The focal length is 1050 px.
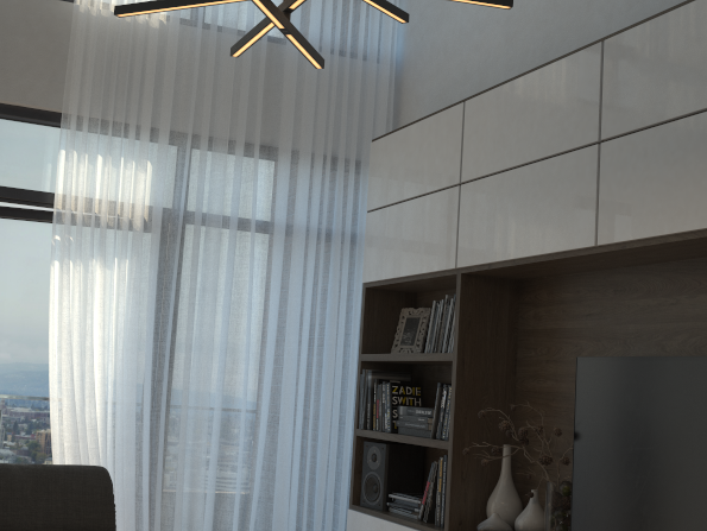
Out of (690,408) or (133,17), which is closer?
(690,408)

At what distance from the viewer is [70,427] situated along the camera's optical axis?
5112mm

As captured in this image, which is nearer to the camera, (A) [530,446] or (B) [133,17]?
(A) [530,446]

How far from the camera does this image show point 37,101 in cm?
552

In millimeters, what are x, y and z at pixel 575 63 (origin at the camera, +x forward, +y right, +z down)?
(4116, 859, -783)

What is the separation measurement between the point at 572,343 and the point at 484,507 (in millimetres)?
849

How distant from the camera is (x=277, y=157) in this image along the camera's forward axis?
5.93 metres

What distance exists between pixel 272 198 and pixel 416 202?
1.05 metres

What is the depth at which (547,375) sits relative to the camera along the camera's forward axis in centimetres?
463

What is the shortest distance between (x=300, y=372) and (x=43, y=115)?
198 cm

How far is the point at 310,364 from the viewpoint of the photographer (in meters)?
5.92

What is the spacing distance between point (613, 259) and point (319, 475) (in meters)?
2.48

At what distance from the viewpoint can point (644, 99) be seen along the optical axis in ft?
12.2

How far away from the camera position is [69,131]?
17.7ft

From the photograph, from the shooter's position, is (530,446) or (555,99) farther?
(530,446)

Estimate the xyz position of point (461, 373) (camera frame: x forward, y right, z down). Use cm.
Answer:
(473, 48, 48)

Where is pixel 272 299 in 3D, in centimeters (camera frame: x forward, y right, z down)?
(581, -45, 19)

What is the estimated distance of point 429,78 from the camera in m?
5.97

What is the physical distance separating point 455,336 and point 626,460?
1082mm

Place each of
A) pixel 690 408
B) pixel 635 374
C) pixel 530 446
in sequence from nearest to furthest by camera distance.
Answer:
pixel 690 408, pixel 635 374, pixel 530 446

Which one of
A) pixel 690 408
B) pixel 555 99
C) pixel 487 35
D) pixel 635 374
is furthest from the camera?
pixel 487 35

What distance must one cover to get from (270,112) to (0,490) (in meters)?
3.04

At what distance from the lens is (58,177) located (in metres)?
5.46
